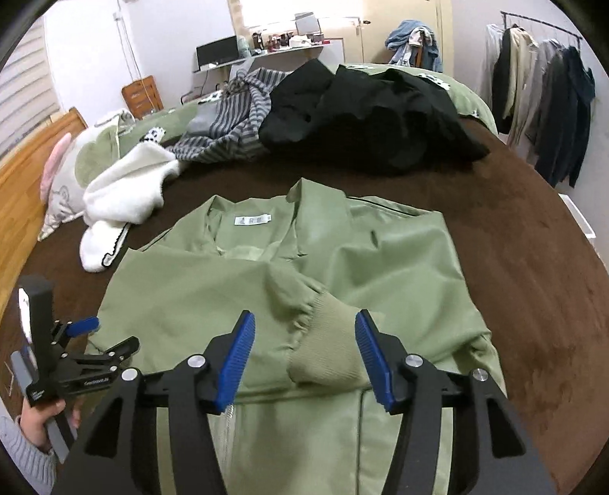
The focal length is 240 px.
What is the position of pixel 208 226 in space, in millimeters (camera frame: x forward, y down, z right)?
(355, -34, -151)

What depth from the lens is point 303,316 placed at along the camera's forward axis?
0.718 feet

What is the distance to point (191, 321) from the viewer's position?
0.744 ft

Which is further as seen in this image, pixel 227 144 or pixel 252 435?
pixel 227 144

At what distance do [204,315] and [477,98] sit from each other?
1.05 meters

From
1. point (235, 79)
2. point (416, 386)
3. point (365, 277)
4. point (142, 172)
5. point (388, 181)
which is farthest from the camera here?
point (235, 79)

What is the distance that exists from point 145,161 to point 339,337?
573 millimetres

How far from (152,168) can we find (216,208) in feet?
0.92

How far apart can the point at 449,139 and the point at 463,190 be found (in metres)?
0.10

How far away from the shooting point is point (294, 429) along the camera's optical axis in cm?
16.7

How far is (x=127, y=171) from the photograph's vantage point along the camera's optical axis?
44.6 cm

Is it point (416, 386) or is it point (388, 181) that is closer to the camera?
point (416, 386)

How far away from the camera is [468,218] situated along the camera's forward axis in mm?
327

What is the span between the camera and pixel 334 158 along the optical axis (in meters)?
0.42

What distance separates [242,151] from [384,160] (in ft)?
1.04

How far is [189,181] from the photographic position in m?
0.54

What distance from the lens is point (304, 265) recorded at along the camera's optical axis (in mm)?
274

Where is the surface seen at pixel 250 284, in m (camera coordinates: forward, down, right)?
(0.248, 0.039, -0.058)

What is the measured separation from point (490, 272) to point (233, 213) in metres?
0.41

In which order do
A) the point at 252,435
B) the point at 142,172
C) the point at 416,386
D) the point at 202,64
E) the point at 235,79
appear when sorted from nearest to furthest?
the point at 416,386, the point at 252,435, the point at 142,172, the point at 235,79, the point at 202,64

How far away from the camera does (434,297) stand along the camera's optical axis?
23.7 cm

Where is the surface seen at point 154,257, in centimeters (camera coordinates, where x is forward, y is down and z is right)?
(30.1, 1.4, -22.1)

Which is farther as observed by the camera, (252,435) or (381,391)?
(252,435)
